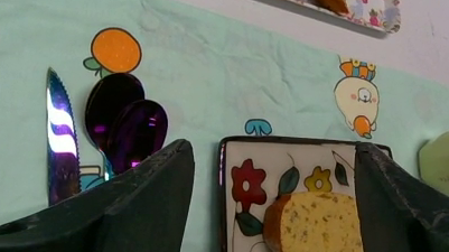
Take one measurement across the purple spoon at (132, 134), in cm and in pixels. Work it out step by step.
True size ≈ 4.8 cm
Endpoints: (105, 154), (165, 112)
Apparent size = √((165 - 105)² + (154 - 112)²) = 73 px
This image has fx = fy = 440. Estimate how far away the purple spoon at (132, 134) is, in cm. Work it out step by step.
Depth = focal length · true size / apparent size = 440 · 4.8 / 73 = 28.9 cm
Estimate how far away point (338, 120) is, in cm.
44.9
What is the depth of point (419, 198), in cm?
9.3
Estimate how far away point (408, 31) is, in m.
0.566
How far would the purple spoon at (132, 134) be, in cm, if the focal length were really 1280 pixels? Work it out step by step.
Depth = focal length · true size / apparent size = 1280 · 4.8 / 73 = 84.2 cm
